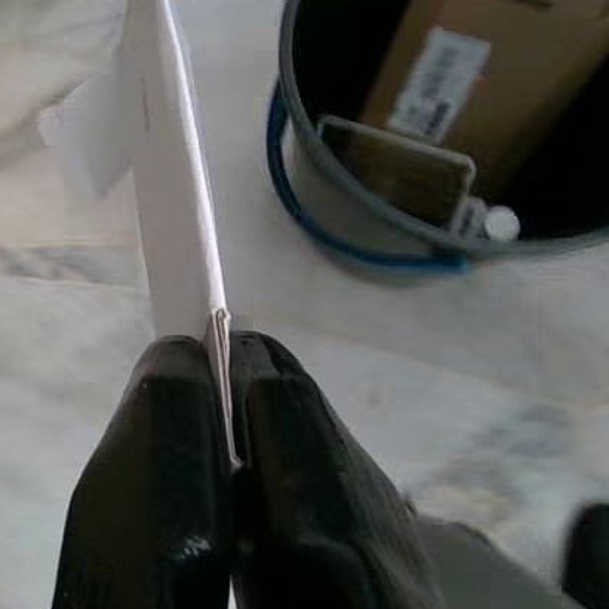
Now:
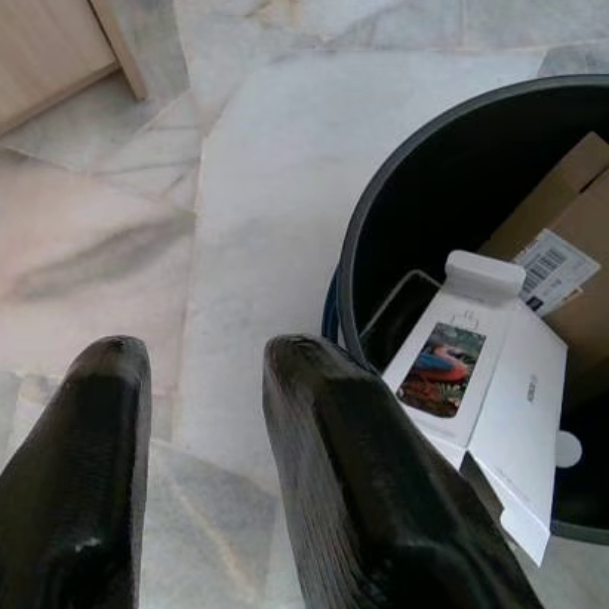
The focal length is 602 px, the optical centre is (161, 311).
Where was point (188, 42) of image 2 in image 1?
out of view
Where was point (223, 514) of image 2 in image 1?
hidden
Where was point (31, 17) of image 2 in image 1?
out of view
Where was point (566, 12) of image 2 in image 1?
out of view
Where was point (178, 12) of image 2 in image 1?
out of view
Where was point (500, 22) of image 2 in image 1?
out of view
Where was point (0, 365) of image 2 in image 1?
out of view
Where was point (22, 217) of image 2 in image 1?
out of view
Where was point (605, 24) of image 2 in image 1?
out of view
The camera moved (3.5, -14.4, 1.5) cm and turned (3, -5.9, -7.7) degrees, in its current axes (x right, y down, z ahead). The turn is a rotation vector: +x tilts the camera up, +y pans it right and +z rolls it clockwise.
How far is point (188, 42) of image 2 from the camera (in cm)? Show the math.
Same point in image 1: out of view, so can't triangulate
Estimated depth ≈ 79.5 cm
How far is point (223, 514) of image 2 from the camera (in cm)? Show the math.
Same point in image 1: hidden, so can't triangulate
Estimated depth ≈ 65.9 cm
